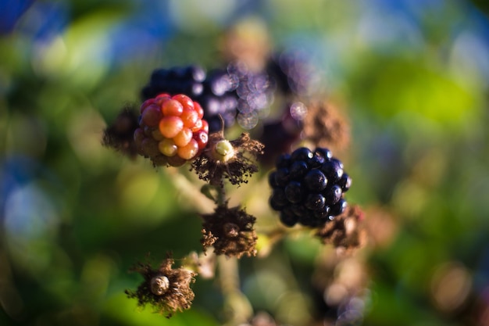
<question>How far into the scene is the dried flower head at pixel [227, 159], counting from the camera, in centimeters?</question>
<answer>~17.7 cm</answer>
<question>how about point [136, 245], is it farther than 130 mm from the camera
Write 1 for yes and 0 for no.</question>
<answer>1</answer>
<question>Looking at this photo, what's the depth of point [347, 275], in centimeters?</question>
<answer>~24.2 cm</answer>
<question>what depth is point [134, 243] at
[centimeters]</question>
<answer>~24.5 cm</answer>
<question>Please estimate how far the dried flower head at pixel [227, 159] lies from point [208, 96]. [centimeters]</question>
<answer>~2.8 cm</answer>
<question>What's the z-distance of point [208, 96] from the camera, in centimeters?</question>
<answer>~19.9 cm</answer>
